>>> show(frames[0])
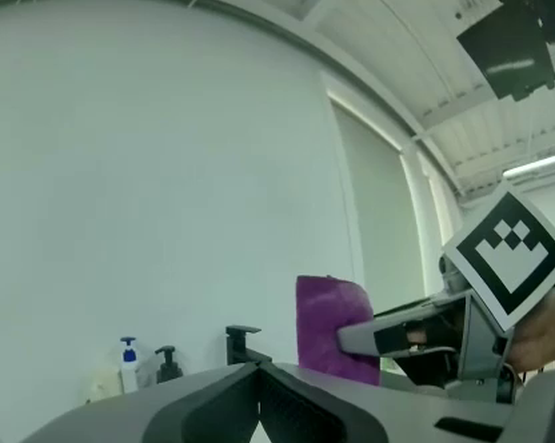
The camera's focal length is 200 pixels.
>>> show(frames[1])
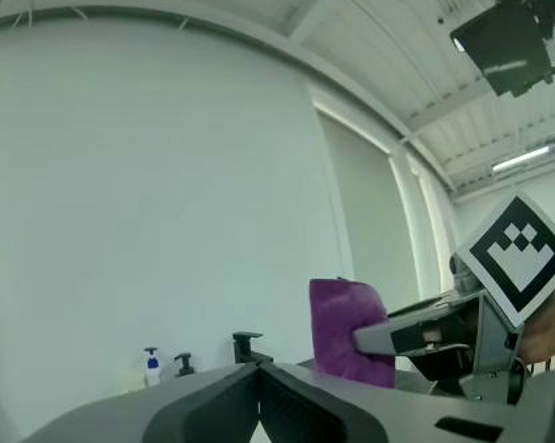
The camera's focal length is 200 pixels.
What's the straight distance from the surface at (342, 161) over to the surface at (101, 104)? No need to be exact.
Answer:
1.45 m.
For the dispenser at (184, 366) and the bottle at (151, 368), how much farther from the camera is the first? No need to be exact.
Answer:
0.08 m.
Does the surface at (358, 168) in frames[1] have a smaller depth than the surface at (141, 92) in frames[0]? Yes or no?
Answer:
No.
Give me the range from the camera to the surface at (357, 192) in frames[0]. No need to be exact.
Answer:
1.25 m.
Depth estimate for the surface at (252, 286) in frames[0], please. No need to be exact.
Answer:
0.60 m.
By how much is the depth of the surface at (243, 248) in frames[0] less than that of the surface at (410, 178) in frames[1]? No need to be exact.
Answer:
1.42 m.
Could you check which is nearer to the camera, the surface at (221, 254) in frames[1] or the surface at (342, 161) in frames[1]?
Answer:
The surface at (221, 254) in frames[1].
